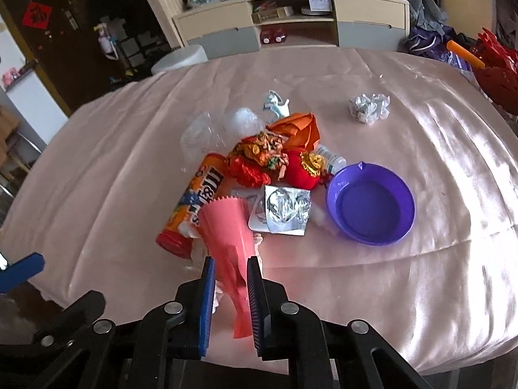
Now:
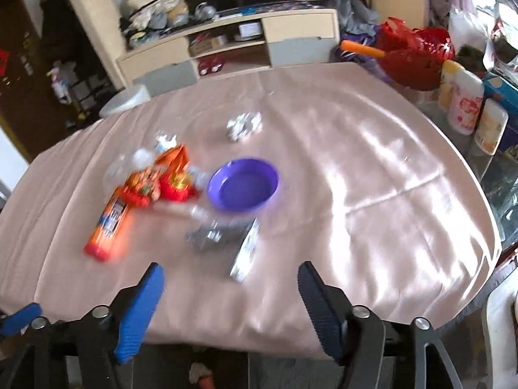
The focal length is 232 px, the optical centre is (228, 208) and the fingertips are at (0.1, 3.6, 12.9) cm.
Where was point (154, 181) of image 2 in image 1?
[278, 153]
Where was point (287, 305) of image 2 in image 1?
[432, 342]
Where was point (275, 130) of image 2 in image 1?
[401, 120]
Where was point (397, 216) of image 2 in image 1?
[511, 251]
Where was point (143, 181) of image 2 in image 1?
[267, 150]
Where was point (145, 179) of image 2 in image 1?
[269, 149]
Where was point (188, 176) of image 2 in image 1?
[321, 156]
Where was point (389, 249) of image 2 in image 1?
[505, 284]
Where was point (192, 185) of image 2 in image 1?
[326, 170]
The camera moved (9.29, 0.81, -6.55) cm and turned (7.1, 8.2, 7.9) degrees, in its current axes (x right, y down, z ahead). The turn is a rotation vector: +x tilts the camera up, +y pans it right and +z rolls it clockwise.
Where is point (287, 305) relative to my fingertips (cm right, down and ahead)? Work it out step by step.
Same point in image 1: (432, 342)
Lens distortion: too large to triangulate
Estimated depth ≈ 16.6 cm
Right of the camera ≈ 4.6 cm
Down from the camera ≈ 7.6 cm
From the fingertips = (right, down, depth) − fingertips = (4.6, 7.6, 16.6) − (0.1, 3.6, 12.9) = (4.5, 4.0, 3.7) cm
Between the fingers? no
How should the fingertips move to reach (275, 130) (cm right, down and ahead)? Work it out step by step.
Same point in image 1: (401, 120)
Lens distortion: too large to triangulate
Estimated depth ≈ 30.8 cm
Right of the camera ≈ 6.6 cm
Down from the camera ≈ -10.9 cm
From the fingertips = (right, down, depth) − fingertips = (6.6, -10.9, 30.8) − (0.1, 3.6, 12.9) = (6.5, -14.5, 17.9) cm
Between the fingers? no
